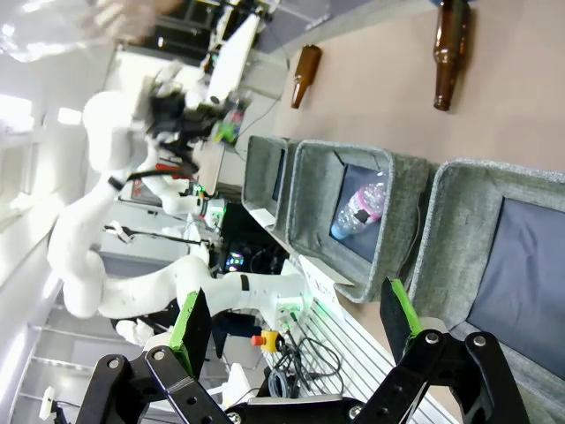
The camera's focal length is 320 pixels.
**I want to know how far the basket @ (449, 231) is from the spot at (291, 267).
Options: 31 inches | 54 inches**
31 inches

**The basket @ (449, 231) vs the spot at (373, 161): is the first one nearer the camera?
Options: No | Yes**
Yes

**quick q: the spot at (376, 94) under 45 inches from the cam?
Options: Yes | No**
Yes

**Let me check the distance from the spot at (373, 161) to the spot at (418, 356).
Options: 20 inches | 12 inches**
20 inches

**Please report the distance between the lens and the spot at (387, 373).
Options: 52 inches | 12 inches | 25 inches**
25 inches

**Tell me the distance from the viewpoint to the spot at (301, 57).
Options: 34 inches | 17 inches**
34 inches

